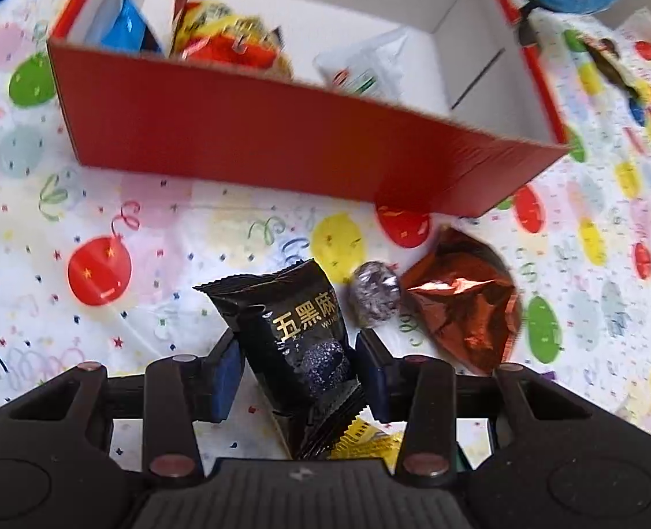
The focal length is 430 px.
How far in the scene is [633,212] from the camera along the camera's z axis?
403 millimetres

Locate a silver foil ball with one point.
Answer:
(374, 294)

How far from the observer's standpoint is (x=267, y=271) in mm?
249

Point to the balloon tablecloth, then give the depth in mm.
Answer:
(15,254), 200 mm

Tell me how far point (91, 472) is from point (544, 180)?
0.402 m

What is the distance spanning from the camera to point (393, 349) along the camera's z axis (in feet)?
0.852

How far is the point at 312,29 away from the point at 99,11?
197 mm

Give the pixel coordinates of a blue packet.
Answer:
(126, 25)

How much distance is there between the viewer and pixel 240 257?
24.6 cm

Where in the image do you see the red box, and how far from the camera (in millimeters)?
(281, 133), 201 millimeters

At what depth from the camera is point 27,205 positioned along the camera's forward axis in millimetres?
209

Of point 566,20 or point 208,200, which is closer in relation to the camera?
point 208,200

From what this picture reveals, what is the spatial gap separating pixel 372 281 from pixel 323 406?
0.360 ft

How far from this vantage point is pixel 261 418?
0.222 m

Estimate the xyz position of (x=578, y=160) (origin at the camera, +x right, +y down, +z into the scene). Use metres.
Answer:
(0.270, -0.104, 0.393)

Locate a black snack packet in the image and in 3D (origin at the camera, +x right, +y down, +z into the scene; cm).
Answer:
(298, 323), at (-0.9, 1.9, 13.8)

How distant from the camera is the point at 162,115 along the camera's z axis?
184 millimetres

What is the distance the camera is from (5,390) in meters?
0.177

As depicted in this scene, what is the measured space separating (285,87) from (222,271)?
115 mm

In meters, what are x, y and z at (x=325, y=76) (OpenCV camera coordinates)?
(0.001, -0.142, 0.307)

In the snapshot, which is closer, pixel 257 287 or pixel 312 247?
pixel 257 287

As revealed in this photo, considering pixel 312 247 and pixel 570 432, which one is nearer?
pixel 570 432

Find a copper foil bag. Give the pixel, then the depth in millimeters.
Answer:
(467, 305), 243 millimeters
